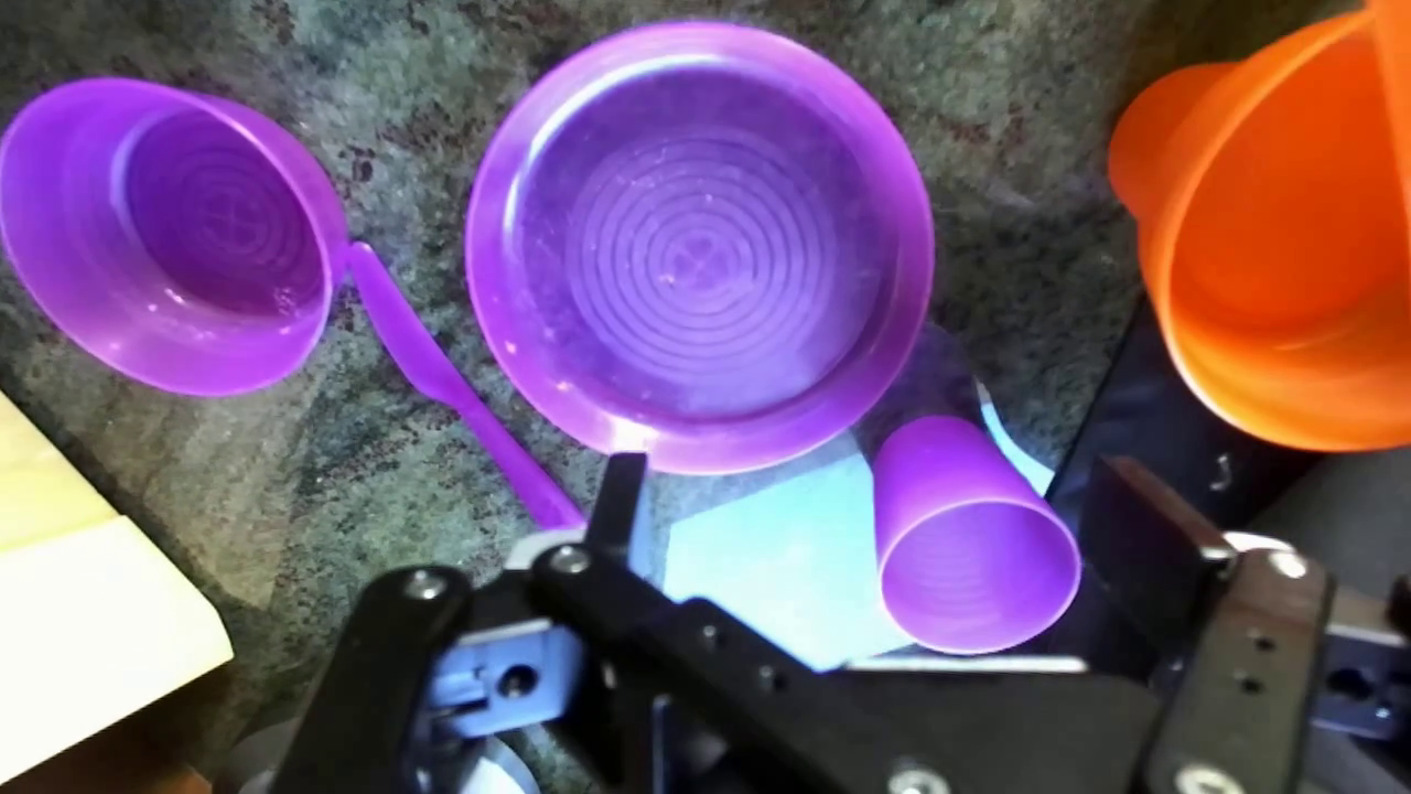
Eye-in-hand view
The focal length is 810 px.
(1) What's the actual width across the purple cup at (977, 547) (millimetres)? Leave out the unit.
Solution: 96
